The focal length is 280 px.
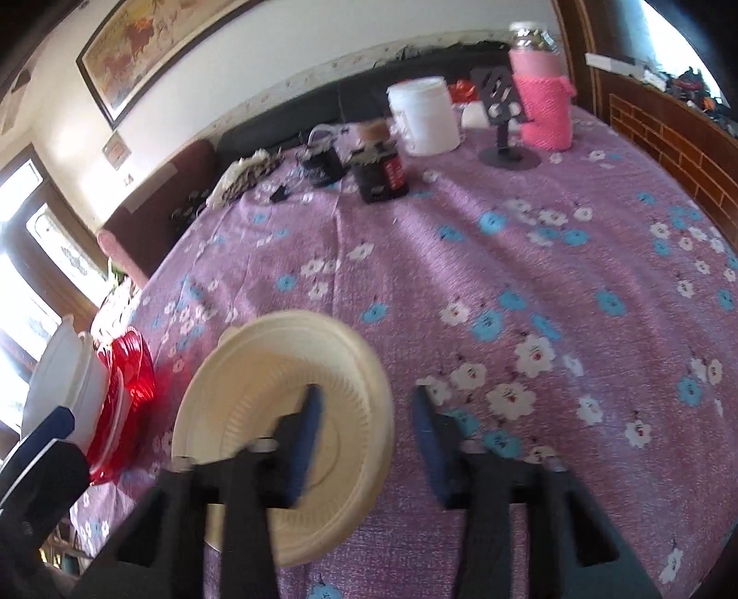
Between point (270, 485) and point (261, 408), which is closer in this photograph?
point (270, 485)

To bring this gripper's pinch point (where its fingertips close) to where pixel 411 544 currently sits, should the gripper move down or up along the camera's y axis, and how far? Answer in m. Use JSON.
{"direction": "down", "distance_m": 0.080}

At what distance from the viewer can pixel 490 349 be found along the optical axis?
0.524 ft

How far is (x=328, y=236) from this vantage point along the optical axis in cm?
29.0

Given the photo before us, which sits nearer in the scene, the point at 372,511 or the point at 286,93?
the point at 372,511

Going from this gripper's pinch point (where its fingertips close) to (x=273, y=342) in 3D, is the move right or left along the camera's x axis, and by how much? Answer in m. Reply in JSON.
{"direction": "left", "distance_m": 0.061}

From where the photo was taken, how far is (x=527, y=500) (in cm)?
6.2

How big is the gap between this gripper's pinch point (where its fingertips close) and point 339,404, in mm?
49

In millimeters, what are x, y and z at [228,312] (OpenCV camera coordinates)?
(-146, -6, 280)

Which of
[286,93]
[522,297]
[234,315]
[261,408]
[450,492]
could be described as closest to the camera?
[450,492]

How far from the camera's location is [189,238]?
48.1cm

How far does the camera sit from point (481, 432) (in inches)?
5.31

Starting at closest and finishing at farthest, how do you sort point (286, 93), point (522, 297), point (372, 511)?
point (372, 511), point (522, 297), point (286, 93)

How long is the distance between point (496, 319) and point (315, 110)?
1.484 metres

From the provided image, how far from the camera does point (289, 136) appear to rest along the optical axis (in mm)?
1242

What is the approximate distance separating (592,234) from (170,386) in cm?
43.2

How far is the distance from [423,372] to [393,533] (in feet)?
0.321

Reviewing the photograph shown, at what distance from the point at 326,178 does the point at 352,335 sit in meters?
0.321

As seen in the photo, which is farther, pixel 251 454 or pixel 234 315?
pixel 234 315

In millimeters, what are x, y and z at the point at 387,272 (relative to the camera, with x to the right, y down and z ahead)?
(19, -38, 231)

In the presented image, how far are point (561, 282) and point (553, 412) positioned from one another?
96 millimetres

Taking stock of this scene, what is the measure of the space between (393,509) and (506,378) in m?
0.096

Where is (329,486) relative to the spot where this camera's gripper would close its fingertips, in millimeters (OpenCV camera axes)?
(-21, 61, 13)

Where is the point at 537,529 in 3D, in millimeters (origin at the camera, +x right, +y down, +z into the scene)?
(46, 57, 49)

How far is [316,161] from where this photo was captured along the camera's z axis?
356 mm

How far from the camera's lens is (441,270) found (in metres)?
0.208

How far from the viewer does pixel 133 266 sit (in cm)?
103.6
